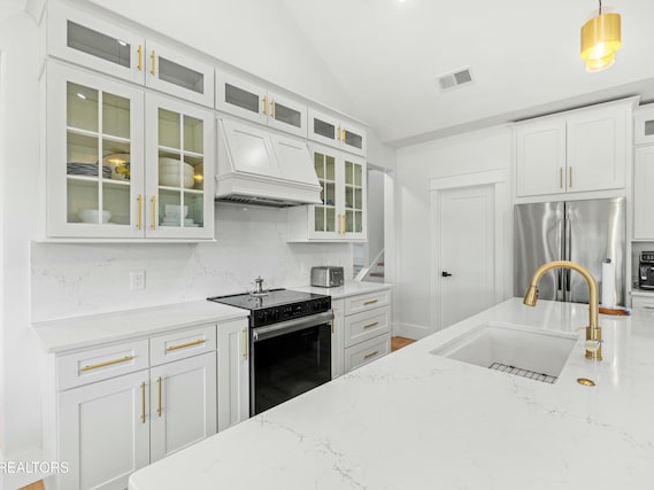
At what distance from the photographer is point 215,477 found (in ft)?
2.13

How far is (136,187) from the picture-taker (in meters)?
2.16

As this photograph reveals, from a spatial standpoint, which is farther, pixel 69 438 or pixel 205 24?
pixel 205 24

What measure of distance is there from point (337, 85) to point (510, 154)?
7.06 ft

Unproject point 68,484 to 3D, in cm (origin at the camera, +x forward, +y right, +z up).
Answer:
(166, -121, -112)

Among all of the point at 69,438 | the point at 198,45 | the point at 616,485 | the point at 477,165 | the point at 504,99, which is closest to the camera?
the point at 616,485

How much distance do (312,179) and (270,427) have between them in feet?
7.91

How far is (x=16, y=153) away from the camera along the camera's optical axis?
6.70 ft

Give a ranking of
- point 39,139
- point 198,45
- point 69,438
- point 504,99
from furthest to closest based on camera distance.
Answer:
1. point 504,99
2. point 198,45
3. point 39,139
4. point 69,438

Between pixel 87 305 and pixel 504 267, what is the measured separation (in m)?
4.02

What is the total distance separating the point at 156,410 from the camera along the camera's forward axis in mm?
1917

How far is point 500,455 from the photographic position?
28.1 inches

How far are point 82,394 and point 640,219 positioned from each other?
4579mm

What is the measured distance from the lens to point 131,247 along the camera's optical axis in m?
2.42

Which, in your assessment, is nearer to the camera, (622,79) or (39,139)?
(39,139)

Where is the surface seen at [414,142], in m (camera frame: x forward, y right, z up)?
(4.76, 1.19, 1.40)

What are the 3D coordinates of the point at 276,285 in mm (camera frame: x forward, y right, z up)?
(3356, -481, -384)

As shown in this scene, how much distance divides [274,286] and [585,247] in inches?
116

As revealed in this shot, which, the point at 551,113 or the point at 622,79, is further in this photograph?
the point at 551,113

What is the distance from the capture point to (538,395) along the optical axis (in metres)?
0.98

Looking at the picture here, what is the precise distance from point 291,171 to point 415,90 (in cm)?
196

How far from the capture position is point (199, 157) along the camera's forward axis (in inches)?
97.8

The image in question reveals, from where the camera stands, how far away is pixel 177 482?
64 centimetres
